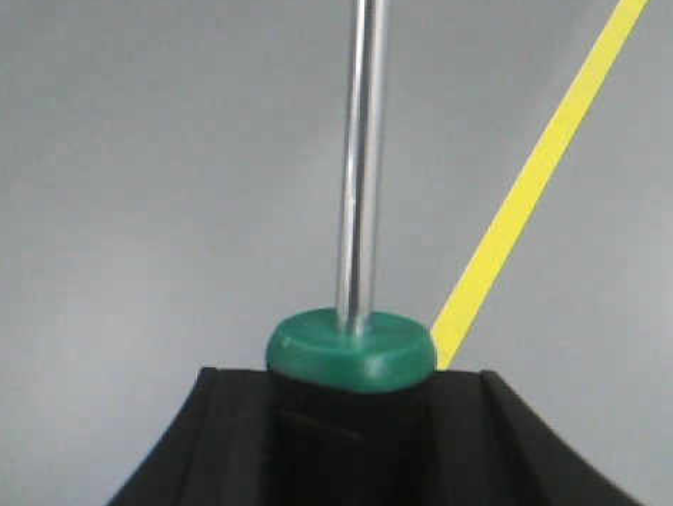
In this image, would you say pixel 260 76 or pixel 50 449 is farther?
pixel 260 76

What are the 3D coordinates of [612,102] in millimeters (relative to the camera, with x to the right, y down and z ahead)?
(596, -327, 1514)

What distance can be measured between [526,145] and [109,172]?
0.862 meters

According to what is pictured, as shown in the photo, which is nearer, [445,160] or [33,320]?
[33,320]

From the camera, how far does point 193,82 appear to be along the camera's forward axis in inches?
62.09

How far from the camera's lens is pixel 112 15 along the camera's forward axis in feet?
5.577

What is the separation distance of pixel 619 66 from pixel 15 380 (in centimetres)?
138.2

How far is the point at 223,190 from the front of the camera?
142.3 cm

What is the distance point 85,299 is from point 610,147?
1.079 m

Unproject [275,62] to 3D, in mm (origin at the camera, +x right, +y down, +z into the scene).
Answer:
(-140, -435, 1602)

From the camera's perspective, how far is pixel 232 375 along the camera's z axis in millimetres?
110

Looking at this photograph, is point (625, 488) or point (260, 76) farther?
point (260, 76)

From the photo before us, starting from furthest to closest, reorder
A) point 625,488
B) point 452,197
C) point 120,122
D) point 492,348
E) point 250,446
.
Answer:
point 120,122
point 452,197
point 492,348
point 625,488
point 250,446

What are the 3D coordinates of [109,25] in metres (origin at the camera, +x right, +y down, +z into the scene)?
(-0.539, -0.542, 1.683)

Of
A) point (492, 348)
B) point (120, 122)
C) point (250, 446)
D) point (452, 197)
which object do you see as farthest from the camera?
point (120, 122)

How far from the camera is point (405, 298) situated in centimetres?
128.3

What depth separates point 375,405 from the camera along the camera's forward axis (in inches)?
3.95

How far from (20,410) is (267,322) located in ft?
1.412

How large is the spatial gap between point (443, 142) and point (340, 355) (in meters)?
1.401

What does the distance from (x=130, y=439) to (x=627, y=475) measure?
2.616 feet

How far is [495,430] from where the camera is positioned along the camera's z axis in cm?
9.9

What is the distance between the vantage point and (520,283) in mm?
1294

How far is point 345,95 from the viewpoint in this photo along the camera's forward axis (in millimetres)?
1213
